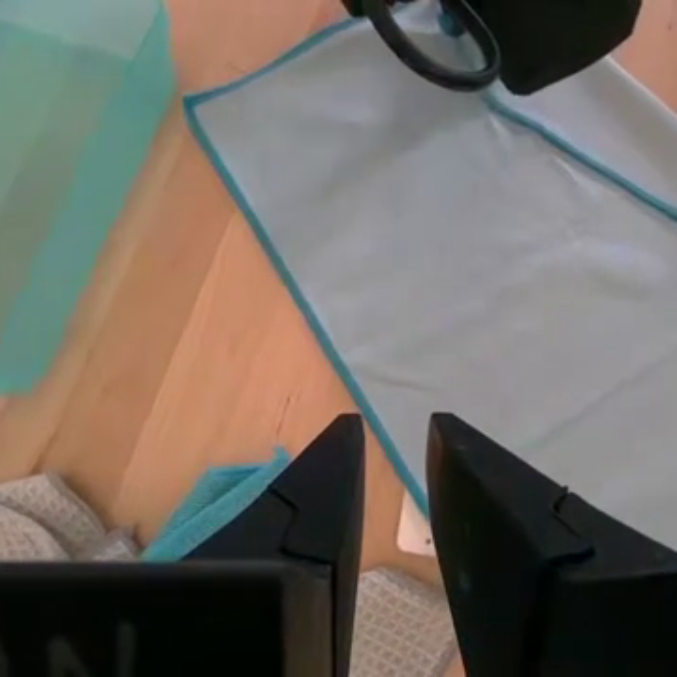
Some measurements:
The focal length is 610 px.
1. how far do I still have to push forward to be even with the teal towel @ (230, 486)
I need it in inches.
7.7 inches
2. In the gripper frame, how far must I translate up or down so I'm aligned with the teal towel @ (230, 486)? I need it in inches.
Down: 5.3 inches
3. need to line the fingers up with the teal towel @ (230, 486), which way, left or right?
Left
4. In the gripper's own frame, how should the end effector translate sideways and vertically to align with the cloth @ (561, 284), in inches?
Right: 5.0 inches, down: 1.5 inches
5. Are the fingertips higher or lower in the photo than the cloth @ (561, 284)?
Lower
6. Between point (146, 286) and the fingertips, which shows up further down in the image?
The fingertips
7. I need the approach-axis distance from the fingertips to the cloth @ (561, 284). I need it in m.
0.272 meters
